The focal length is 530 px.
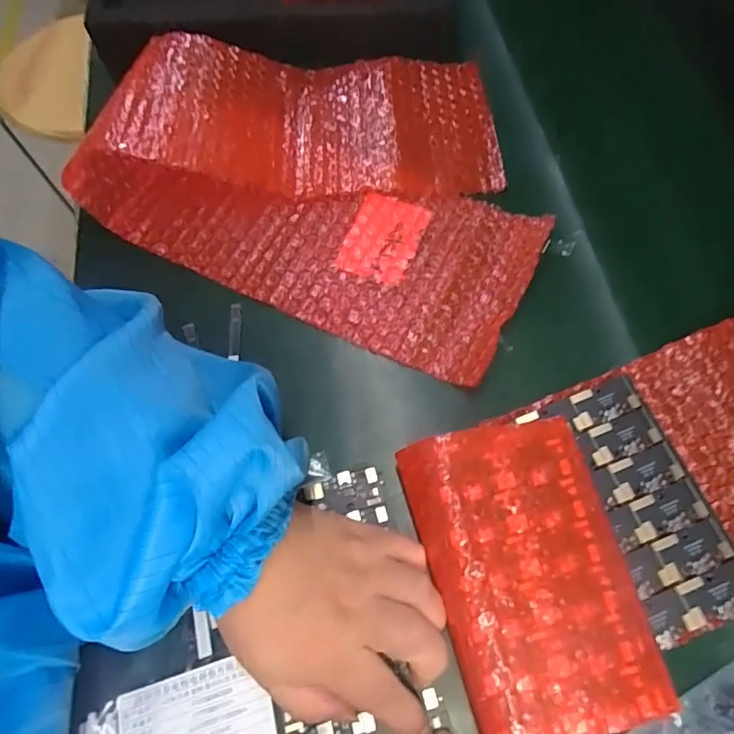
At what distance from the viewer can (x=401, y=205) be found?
380 millimetres

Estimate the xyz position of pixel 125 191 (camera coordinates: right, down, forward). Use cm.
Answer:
(-17.4, -12.9, 40.0)

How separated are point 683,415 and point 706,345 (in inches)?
1.91

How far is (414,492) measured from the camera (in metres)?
0.273

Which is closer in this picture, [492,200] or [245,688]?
[245,688]

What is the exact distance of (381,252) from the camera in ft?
1.201

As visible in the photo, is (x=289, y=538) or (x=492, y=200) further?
(x=492, y=200)

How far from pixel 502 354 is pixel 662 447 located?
0.347ft

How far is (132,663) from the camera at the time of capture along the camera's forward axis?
0.884 ft

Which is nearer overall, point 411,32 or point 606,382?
point 606,382

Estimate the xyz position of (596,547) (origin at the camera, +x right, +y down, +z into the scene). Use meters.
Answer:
(0.118, 0.092, 0.264)

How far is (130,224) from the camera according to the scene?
0.386 m

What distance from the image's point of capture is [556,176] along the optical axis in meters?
0.375

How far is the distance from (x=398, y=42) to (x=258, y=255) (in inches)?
10.04

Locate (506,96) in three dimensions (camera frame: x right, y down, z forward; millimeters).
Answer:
(114, -218, 415)

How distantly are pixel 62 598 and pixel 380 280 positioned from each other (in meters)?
0.241

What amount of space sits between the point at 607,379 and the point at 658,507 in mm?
78

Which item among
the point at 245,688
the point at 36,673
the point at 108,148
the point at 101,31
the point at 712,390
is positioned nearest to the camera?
the point at 36,673

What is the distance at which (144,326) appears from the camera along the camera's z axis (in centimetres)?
25.2

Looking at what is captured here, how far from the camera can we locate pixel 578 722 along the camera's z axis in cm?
22.7

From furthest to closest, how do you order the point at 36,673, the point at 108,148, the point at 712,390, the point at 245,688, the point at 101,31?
the point at 101,31, the point at 108,148, the point at 712,390, the point at 245,688, the point at 36,673

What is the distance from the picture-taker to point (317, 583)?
9.49 inches

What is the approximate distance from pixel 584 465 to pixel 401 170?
0.242 meters
